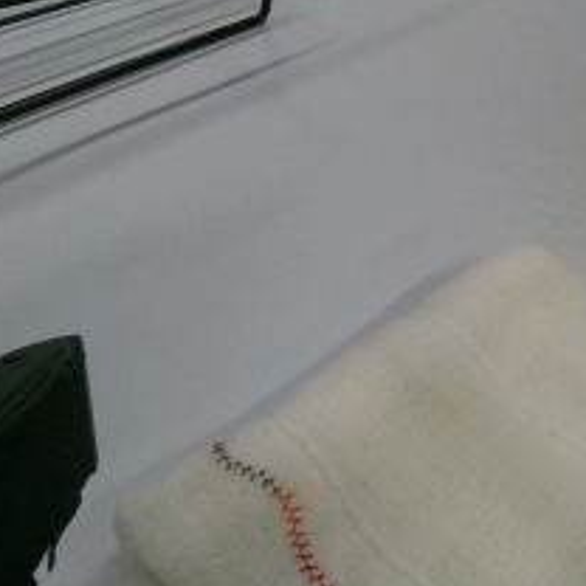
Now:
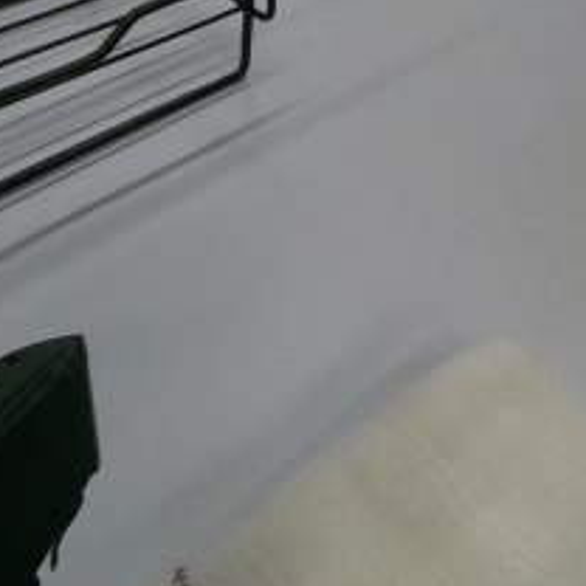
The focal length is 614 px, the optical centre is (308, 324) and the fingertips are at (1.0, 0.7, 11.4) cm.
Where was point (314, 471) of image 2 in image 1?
[350, 361]
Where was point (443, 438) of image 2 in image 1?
[479, 329]
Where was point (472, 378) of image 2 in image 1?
[504, 278]
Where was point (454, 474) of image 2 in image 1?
[491, 361]
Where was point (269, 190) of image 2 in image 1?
[291, 121]
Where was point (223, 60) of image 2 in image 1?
[244, 6]
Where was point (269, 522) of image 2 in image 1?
[307, 403]
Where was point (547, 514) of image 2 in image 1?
[583, 401]
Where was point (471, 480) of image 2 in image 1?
[507, 367]
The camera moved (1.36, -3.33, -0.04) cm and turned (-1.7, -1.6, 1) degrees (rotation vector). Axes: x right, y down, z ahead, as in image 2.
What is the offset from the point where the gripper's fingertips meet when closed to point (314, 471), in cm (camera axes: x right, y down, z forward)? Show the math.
Same point in image 1: (350, 361)
Lens distortion: small
Corrected for the turn = (350, 361) rotated by (1.7, 1.6, -1) degrees = (368, 342)
Parallax in y = 342 - 471 = -129 px
Pixels from centre = 342 - 324 = 18 px
Depth = (focal length · move down - pixels from centre · move ahead) / parallax = (614 · (-3.33) - 18 · (-0.04)) / (-129) = (-2044.62 - (-0.72)) / (-129) = -2043.9 / (-129) = 15.8 cm
Right of the camera = (x - centre x) · depth / focal length = (314 - 308) · 15.8 / 614 = 0.2 cm
Down from the camera = (y - centre y) · depth / focal length = (471 - 324) · 15.8 / 614 = 3.8 cm
Offset = (right, down, depth) - fingertips = (0.2, 3.8, 15.8) - (1.0, 0.7, 11.4) = (-0.8, 3.1, 4.4) cm
Between the fingers? no
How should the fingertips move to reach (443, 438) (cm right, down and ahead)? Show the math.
Same point in image 1: (479, 329)
Lens distortion: small
Corrected for the turn = (479, 329) rotated by (1.7, 1.6, -1) degrees = (498, 308)
Parallax in y = 308 - 438 = -130 px
Pixels from centre = 308 - 324 = -16 px
Depth = (focal length · move down - pixels from centre · move ahead) / parallax = (614 · (-3.33) - (-16) · (-0.04)) / (-130) = (-2044.62 - 0.64) / (-130) = -2045.26 / (-130) = 15.7 cm
Right of the camera = (x - centre x) · depth / focal length = (443 - 308) · 15.7 / 614 = 3.5 cm
Down from the camera = (y - centre y) · depth / focal length = (438 - 324) · 15.7 / 614 = 2.9 cm
Offset = (right, down, depth) - fingertips = (3.5, 2.9, 15.7) - (1.0, 0.7, 11.4) = (2.5, 2.2, 4.3) cm
Between the fingers? no
